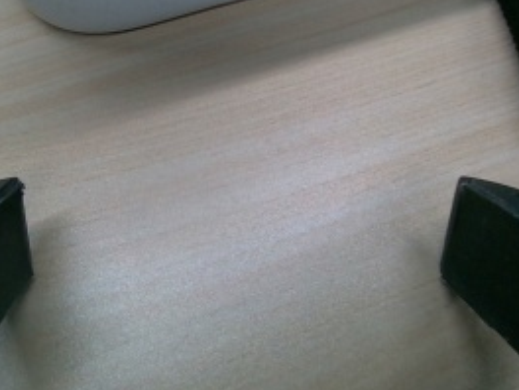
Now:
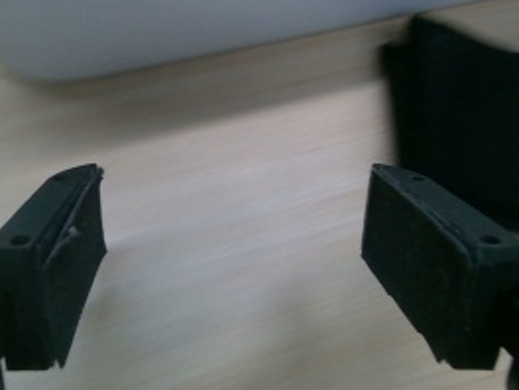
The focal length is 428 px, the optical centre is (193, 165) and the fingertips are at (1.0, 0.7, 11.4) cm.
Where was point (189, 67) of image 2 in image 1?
[261, 4]
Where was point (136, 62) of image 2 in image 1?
out of view
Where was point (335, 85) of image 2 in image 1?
[439, 9]
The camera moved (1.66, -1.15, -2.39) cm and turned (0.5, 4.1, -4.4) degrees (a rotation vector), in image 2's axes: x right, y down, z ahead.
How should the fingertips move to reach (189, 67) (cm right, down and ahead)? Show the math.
Same point in image 1: (261, 4)
Lens distortion: small
With the camera's turn undone = (261, 4) rotated by (-0.5, -4.1, 4.4) degrees = (242, 14)
Shift in x = 242 − 189 = 53 px
Pixels from centre = 242 − 193 = 49 px
Depth = (focal length × move right − pixels from centre × move ahead) ÷ shift = (428 × 1.66 − 49 × (-2.39)) ÷ 53 = (710.48 − (-117.11)) ÷ 53 = 827.59 ÷ 53 = 15.6 cm
Right of the camera = (x − centre x) × depth ÷ focal length = (189 − 193) × 15.6 ÷ 428 = -0.1 cm
Down from the camera = (y − centre y) × depth ÷ focal length = (67 − 165) × 15.6 ÷ 428 = -3.6 cm
From the fingertips = (right, down, depth) − fingertips = (-0.1, -3.6, 15.6) − (1.0, 0.7, 11.4) = (-1.1, -4.3, 4.2) cm
Would the fingertips close on that exact spot? no
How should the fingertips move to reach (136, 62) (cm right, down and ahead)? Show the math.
Same point in image 1: out of view, so can't triangulate
Estimated depth ≈ 14.9 cm
Right of the camera = (x − centre x) × depth ÷ focal length = (136 − 193) × 14.9 ÷ 428 = -2.0 cm
Down from the camera = (y − centre y) × depth ÷ focal length = (62 − 165) × 14.9 ÷ 428 = -3.6 cm
From the fingertips = (right, down, depth) − fingertips = (-2.0, -3.6, 14.9) − (1.0, 0.7, 11.4) = (-3.0, -4.3, 3.5) cm
Would the fingertips close on that exact spot? no
